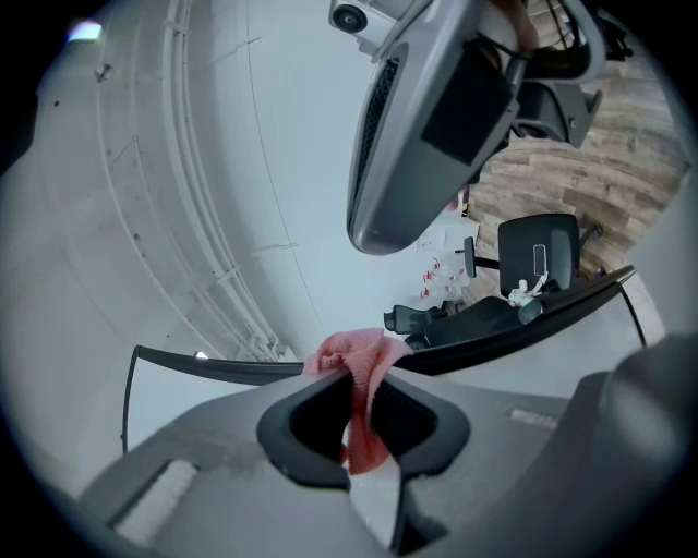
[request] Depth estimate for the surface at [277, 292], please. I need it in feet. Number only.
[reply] 7.7
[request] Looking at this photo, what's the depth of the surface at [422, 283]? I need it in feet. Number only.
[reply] 7.1
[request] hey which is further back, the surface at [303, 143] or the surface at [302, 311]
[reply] surface at [302, 311]
